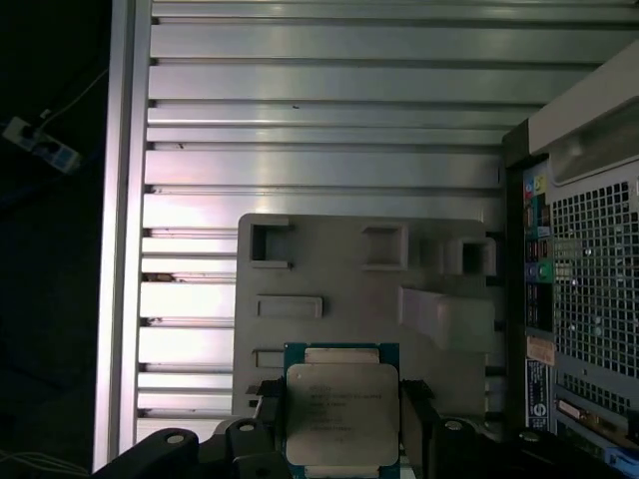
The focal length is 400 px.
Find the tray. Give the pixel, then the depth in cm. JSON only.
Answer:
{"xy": [339, 270], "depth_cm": 34.4}

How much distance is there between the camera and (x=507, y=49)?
36.1 cm

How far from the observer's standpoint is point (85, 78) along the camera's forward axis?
3.928 feet

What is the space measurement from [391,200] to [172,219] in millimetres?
197

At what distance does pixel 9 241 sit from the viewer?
1159 mm

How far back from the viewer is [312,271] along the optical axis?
34.4 centimetres

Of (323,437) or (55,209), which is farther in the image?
(55,209)

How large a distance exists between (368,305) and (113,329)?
0.744 feet

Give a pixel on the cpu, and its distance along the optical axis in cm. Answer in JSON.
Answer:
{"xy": [339, 415], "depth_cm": 14.3}

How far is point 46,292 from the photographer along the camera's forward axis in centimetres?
115.3

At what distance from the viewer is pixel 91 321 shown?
1.149 m

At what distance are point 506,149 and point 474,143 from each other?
0.030m

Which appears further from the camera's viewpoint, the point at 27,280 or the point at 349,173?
the point at 27,280

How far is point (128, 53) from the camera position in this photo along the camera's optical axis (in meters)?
0.362

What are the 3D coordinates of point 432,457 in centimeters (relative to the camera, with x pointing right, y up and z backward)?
(3.0, -5.7, -10.5)

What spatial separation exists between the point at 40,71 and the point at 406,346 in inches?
55.66

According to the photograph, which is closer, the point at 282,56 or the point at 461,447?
the point at 461,447

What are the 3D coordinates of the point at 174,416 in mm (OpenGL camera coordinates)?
(-128, -152, -346)

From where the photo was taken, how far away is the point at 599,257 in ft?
0.800
